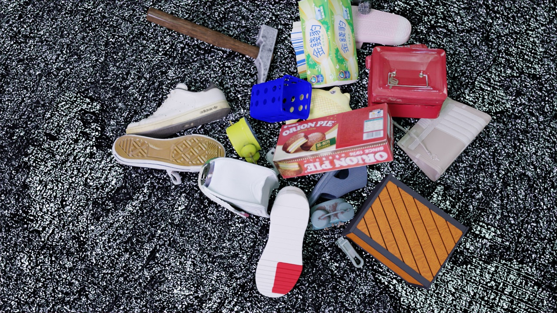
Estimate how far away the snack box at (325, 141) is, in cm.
82.0
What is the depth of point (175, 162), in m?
0.851
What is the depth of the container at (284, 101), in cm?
88.6
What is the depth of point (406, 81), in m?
0.817
